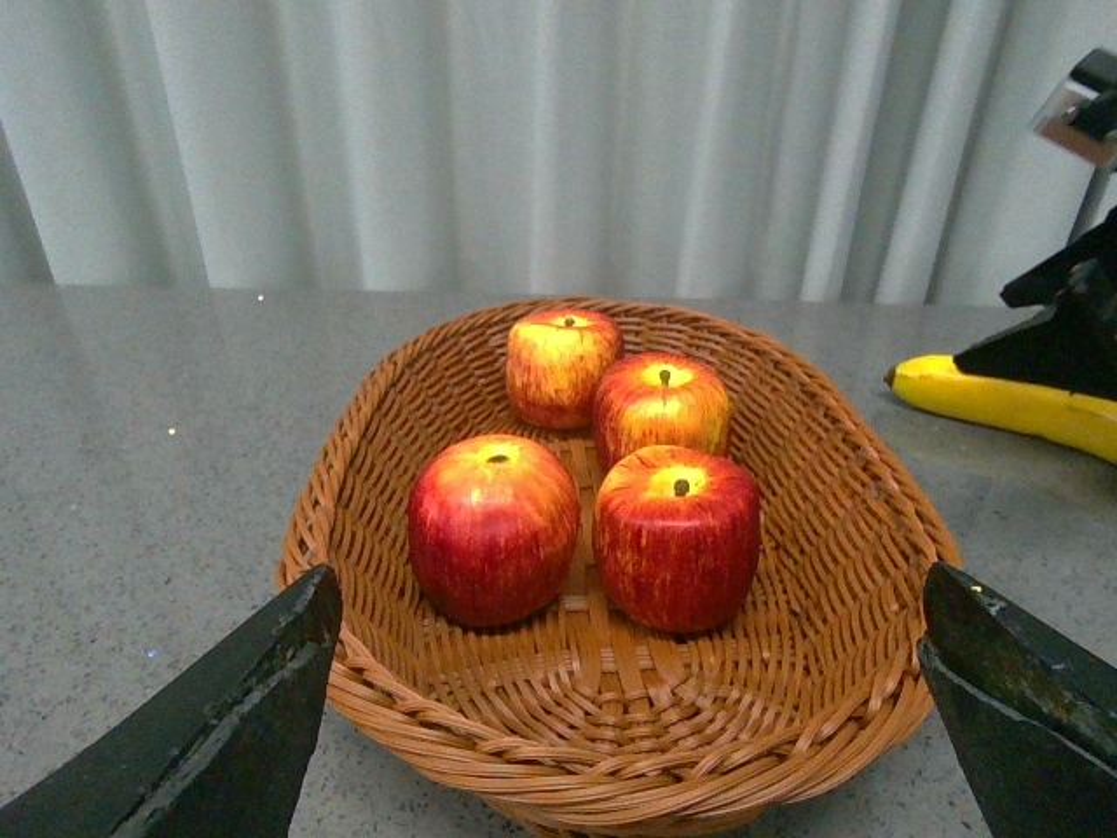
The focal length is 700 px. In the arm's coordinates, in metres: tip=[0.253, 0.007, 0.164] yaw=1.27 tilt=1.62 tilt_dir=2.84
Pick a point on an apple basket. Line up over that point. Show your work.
Apple basket: pixel (611, 735)
Where the gripper would land: below the image
Offset right in the image ≈ 0.012 m
Offset up in the image ≈ 0.078 m
Image right, in the arm's axes = (cos(yaw), sin(yaw)) = (cos(1.27), sin(1.27)) = (0.296, 0.955)
Image up, in the arm's axes = (-sin(yaw), cos(yaw)) = (-0.955, 0.296)
Move = offset right × image right + offset up × image up = 0.012 × (0.296, 0.955) + 0.078 × (-0.955, 0.296) = (-0.071, 0.035) m
Target = tip + move = (0.253, 0.007) + (-0.071, 0.035) = (0.182, 0.042) m
Length of the move = √((-0.071)² + 0.035²) = 0.079 m
Already lined up (within 0.02 m)? 0.079 ≥ 0.02, so no
